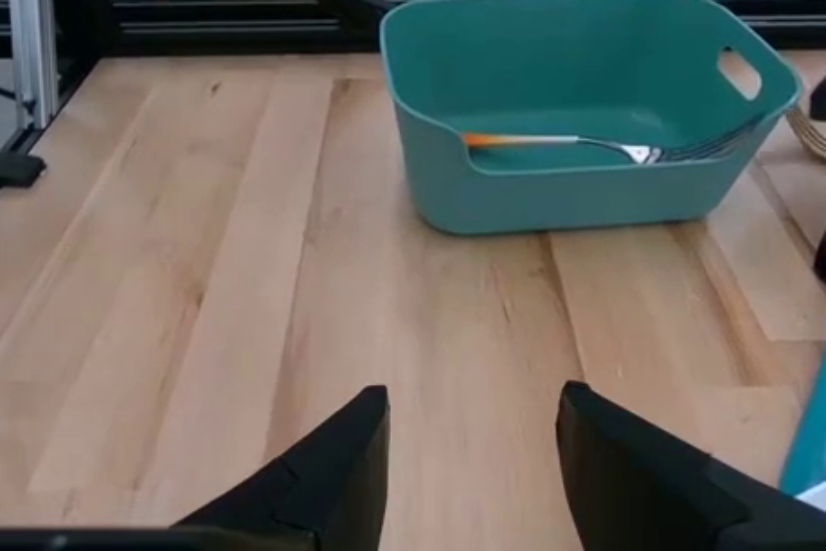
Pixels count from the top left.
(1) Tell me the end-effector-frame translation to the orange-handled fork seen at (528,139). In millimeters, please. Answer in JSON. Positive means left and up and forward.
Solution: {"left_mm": -56, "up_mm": 24, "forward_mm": 297}
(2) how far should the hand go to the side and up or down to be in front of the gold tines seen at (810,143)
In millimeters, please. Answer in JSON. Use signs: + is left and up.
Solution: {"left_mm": -242, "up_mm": 22}
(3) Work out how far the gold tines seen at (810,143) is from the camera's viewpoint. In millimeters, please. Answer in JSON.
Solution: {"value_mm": 379}
